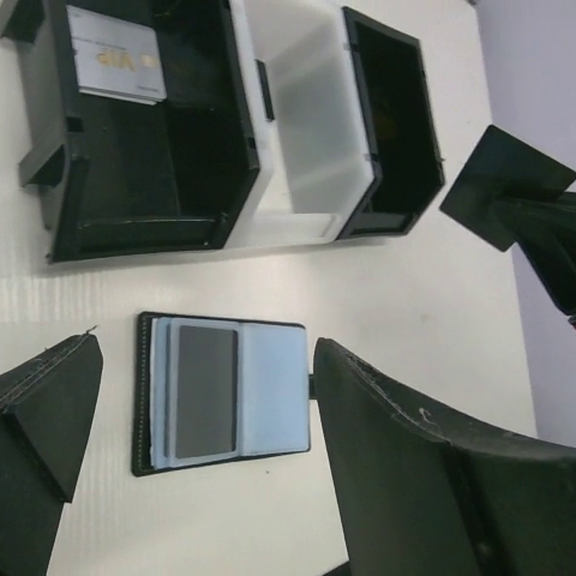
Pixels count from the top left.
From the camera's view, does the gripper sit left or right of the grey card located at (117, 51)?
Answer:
Right
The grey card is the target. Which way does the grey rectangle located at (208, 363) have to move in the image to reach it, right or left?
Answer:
Left
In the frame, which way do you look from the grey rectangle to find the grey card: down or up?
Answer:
Up
